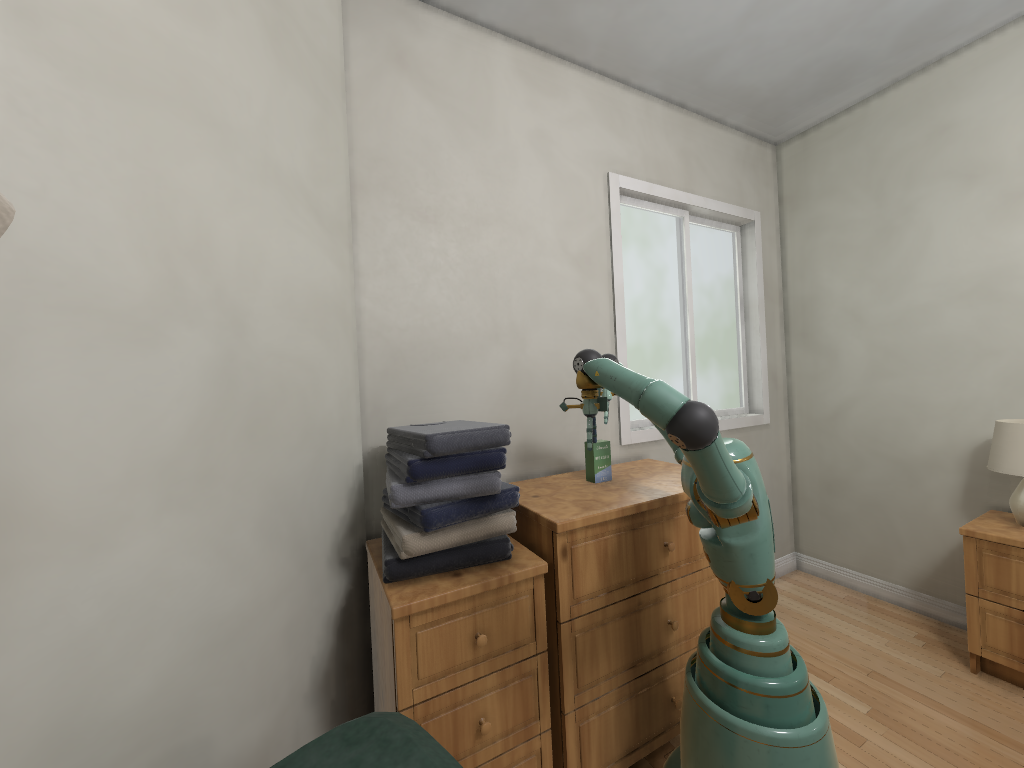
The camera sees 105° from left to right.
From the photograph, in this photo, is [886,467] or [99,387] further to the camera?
[886,467]

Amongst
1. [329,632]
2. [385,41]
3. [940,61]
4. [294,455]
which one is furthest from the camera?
[940,61]

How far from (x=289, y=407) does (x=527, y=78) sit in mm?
1645

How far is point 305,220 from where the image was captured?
1.16m

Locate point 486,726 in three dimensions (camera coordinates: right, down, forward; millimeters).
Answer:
(-64, 865, 992)

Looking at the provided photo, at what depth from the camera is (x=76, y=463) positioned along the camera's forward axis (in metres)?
0.66

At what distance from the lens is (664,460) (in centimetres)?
200.7

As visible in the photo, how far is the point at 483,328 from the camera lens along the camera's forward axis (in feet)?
5.13

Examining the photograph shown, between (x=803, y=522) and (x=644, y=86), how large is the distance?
8.794ft

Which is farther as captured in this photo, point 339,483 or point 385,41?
point 385,41

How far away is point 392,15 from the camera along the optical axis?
1.43 m

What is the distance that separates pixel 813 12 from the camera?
1.59 metres

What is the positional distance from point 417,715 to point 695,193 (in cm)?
253.2

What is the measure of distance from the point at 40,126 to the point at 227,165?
1.070 feet

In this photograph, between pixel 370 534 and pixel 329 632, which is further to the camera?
pixel 370 534

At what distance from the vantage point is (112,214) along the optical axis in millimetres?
725

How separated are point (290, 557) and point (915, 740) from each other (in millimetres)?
2109

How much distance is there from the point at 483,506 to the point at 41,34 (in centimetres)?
124.3

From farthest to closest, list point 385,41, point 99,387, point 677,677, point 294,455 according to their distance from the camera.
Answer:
point 385,41
point 677,677
point 294,455
point 99,387

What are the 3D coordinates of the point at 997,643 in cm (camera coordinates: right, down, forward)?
(188.5, 100.8, 152.6)

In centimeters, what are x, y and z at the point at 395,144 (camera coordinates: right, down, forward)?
(-42.1, -86.5, 142.0)

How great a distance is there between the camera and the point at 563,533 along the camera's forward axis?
1.12 m

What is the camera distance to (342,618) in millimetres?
1225
